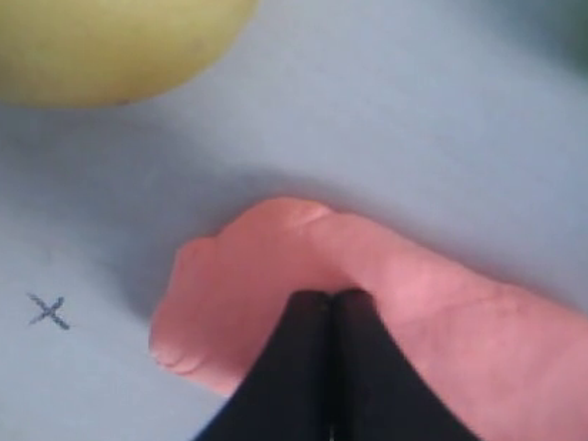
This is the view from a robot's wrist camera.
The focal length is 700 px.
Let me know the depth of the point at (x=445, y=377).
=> 12.0 cm.
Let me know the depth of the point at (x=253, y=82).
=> 11.9 cm.
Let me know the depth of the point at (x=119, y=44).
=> 8.3 cm.
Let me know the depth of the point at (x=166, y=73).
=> 9.1 cm.
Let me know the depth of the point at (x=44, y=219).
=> 13.5 cm.
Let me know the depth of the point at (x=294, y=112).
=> 11.9 cm.
